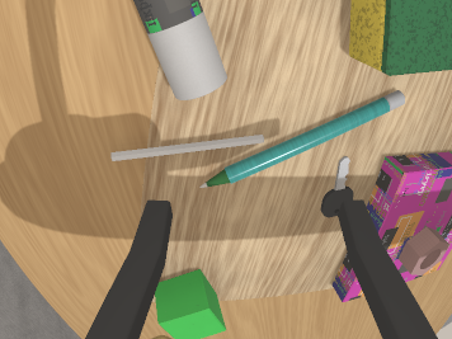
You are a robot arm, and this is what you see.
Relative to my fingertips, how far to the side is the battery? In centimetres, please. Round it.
With respect to the gripper tips, the lateral displacement of the battery is 3 cm to the left.
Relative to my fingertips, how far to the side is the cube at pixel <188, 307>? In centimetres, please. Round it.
With respect to the gripper tips, the lateral displacement of the cube at pixel <188, 307> is 4 cm to the left.
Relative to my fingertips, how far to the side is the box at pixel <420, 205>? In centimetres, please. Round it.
With respect to the gripper tips, the lateral displacement of the box at pixel <420, 205> is 13 cm to the right.
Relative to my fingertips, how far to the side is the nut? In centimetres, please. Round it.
With respect to the gripper tips, the lateral displacement of the nut is 14 cm to the right.
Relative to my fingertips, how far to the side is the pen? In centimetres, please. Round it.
With respect to the gripper tips, the lateral displacement of the pen is 3 cm to the right.
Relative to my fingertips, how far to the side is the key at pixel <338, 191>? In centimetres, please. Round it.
With respect to the gripper tips, the lateral displacement of the key at pixel <338, 191> is 6 cm to the right.
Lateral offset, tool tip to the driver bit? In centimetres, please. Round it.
For the fingers to line up with the driver bit, the hand should shift 3 cm to the left.
